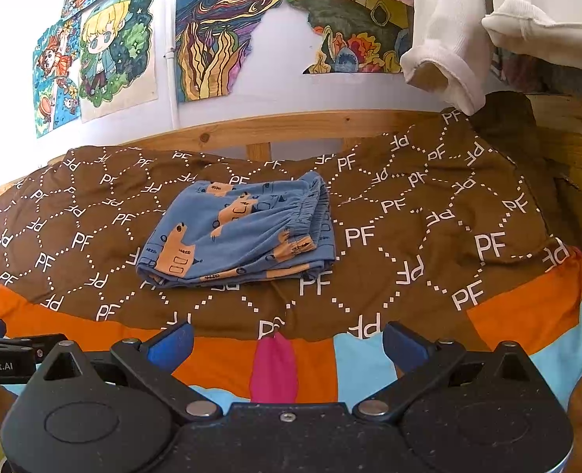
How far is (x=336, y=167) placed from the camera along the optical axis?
482mm

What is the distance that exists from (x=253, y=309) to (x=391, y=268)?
0.474ft

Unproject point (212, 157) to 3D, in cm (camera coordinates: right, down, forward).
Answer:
(-15.4, -15.7, 55.4)

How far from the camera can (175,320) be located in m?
0.283

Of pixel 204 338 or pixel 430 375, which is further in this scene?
pixel 204 338

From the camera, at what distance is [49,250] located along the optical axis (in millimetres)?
326

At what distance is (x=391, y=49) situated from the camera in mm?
516

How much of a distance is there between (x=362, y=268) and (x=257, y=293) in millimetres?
110

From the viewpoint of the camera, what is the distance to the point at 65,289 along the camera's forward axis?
0.308 meters

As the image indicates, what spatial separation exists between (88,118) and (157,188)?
42.1cm

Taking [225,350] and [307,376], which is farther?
[225,350]

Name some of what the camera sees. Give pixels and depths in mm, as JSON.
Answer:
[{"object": "wooden bed rail", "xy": [285, 130], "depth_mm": 547}]

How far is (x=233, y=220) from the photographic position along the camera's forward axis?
33.0 cm

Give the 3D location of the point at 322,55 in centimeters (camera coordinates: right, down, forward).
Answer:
(6.7, -38.6, 54.0)

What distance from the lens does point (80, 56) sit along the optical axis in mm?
550

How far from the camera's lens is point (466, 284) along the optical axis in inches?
9.29

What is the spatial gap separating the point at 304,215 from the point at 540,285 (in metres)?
0.242
